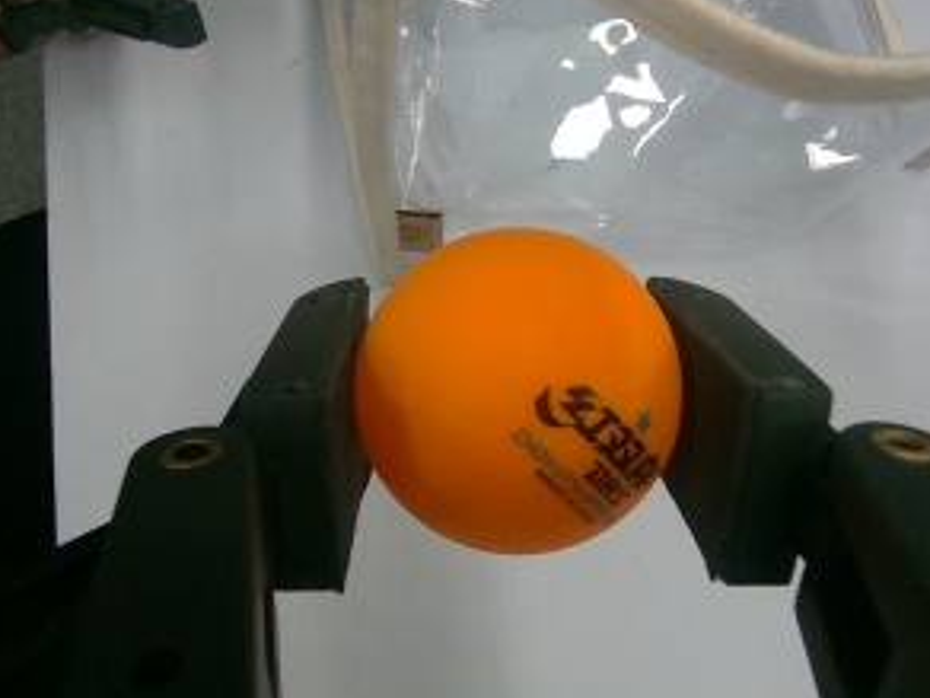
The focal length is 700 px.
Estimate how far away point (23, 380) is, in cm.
44.3
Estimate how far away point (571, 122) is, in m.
0.316
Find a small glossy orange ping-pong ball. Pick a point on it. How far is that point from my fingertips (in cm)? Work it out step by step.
Where the fingertips would meet: pixel (512, 390), depth ≈ 11.2 cm
Small glossy orange ping-pong ball: pixel (520, 377), depth ≈ 8.3 cm
Ahead = object depth − fingertip depth = 8.3 − 11.2 = -2.9 cm
Right of the fingertips ≈ -0.1 cm
Down from the fingertips ≈ -0.3 cm
Straight-line distance = √(ahead² + right² + down²) = √((-2.9)² + (-0.1)² + (-0.3)²) = 2.9 cm
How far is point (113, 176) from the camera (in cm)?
33.8
